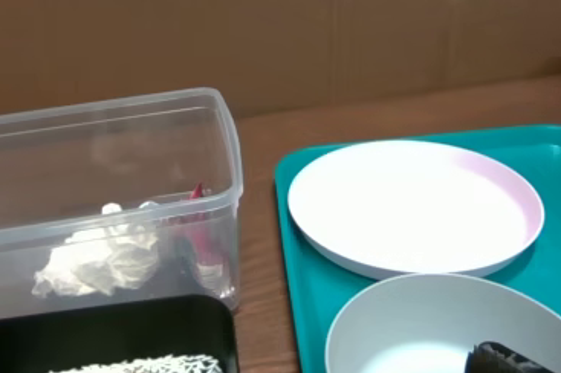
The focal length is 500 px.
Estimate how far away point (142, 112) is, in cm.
41.9
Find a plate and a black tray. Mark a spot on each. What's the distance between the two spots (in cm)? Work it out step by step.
Plate: pixel (410, 207), depth ≈ 40.2 cm
Black tray: pixel (61, 340), depth ≈ 28.8 cm
Difference in the image plane ≈ 25.4 cm
Depth difference = 40.2 − 28.8 = 11.4 cm
Straight-line distance = √(difference in the image plane² + depth difference²) = √(25.4² + 11.4²) = 27.8 cm
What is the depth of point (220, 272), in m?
0.304
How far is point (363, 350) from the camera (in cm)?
25.8
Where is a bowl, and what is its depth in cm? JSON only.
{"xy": [407, 330], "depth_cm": 27.1}
